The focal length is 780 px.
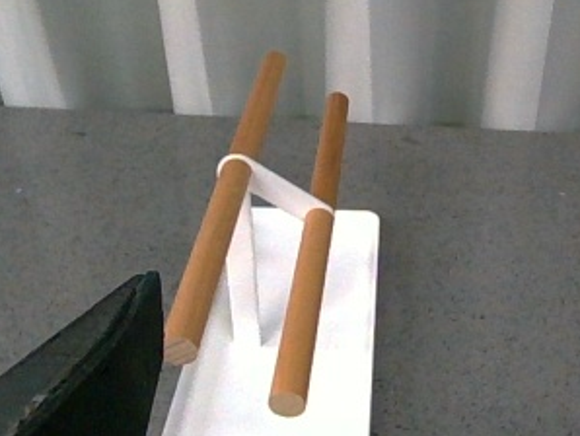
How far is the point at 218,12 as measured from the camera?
2.127 ft

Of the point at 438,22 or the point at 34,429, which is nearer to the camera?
the point at 34,429

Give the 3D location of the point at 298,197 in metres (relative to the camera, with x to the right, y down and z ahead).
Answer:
(0.005, -0.011, 0.401)

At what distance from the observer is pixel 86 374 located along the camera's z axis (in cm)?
8.4

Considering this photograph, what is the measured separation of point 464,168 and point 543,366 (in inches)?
8.55

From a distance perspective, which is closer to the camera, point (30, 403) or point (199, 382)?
point (30, 403)

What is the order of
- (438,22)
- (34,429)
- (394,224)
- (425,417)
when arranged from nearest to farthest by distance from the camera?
(34,429) < (425,417) < (394,224) < (438,22)

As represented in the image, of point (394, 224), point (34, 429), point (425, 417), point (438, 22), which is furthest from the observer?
point (438, 22)

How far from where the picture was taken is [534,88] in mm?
636

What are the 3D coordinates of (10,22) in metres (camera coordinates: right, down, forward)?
(-0.234, -0.166, 0.680)

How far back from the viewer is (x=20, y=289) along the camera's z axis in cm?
53.7

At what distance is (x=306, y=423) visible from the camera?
0.432m

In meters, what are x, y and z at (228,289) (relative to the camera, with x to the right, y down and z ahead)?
(-0.033, 0.039, 0.451)

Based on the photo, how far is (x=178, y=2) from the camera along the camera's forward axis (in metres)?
0.638

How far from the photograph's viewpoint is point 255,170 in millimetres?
388

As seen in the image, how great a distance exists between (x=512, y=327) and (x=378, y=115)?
0.864 ft

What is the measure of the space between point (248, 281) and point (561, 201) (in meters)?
0.272

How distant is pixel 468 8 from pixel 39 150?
1.242ft

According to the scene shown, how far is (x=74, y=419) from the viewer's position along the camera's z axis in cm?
8.2

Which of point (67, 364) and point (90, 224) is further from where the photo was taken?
point (90, 224)

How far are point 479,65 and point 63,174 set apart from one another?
1.174 ft

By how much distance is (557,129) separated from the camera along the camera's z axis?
670mm

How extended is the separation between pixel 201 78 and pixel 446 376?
1.167 feet
